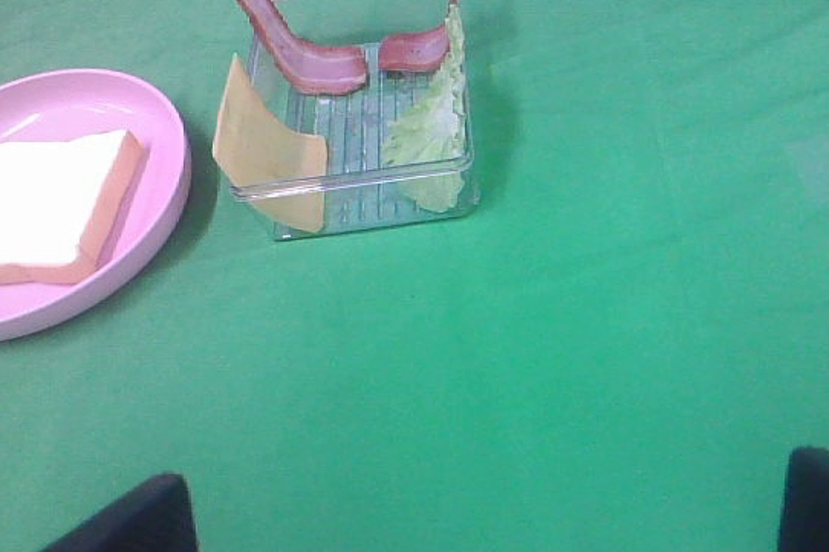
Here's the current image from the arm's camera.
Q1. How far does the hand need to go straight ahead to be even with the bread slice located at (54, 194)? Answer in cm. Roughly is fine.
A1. 35 cm.

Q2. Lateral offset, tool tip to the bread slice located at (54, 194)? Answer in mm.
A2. 238 mm left.

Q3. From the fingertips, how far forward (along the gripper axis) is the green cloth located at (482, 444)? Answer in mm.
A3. 210 mm.

